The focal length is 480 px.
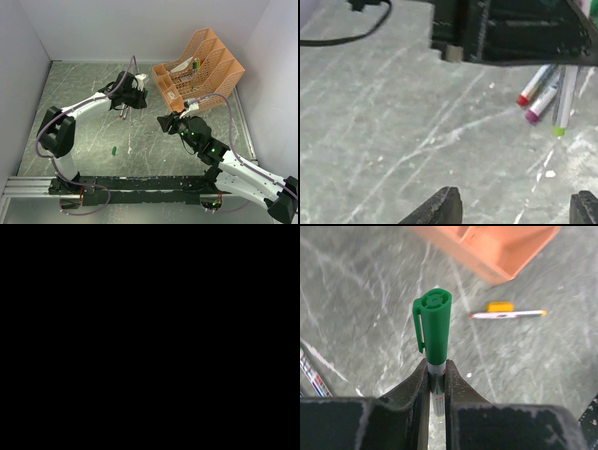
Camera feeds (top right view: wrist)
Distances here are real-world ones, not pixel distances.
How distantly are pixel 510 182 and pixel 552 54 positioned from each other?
18.0cm

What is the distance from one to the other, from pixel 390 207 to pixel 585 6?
0.30 meters

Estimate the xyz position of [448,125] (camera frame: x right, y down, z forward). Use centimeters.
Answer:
(0.1, 1.4, 50.2)

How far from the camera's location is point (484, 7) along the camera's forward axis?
24.0 cm

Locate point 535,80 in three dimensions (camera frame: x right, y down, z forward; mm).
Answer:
(82, -30, 453)

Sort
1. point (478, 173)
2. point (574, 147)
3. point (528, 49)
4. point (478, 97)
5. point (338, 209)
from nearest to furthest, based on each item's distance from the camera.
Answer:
point (528, 49) → point (574, 147) → point (478, 173) → point (478, 97) → point (338, 209)

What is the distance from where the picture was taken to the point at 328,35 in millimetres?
733

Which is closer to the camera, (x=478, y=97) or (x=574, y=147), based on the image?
(x=574, y=147)

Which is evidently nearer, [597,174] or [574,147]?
[597,174]

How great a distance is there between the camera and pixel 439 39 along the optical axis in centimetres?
24.1

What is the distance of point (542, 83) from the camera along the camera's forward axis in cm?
45.5

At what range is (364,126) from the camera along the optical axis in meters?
0.58

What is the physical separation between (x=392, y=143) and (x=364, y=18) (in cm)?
23.6

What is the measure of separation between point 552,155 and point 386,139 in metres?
0.21

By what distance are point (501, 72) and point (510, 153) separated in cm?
9.9

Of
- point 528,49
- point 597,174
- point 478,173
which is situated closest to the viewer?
point 528,49

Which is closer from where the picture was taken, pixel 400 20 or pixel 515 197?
pixel 515 197

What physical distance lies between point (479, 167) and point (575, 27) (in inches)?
8.49

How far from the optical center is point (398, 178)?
0.50m

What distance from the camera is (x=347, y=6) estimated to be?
745mm

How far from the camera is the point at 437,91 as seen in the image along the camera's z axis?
53.8 cm

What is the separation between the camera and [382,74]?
2.001 feet

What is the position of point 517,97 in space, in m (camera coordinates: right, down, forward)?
(0.067, -0.014, 0.468)
